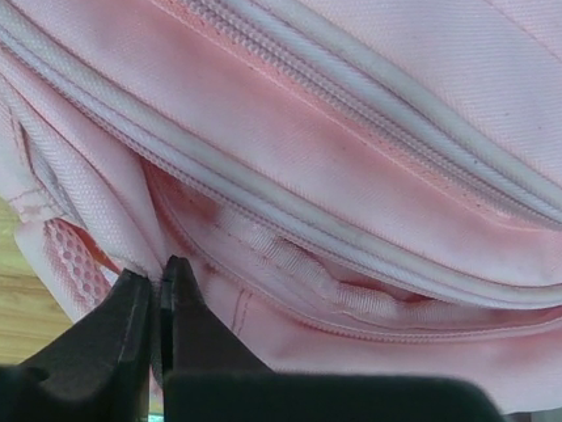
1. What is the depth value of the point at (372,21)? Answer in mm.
About 124 millimeters from the camera.
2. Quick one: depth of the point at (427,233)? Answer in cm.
The depth is 13.8 centimeters.
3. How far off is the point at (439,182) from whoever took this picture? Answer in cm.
That's 13.8 centimeters.
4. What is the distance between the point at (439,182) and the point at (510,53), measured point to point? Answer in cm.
Close to 3.3 centimeters.
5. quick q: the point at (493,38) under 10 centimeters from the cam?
No
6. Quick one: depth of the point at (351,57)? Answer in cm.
Its depth is about 12.4 centimeters.
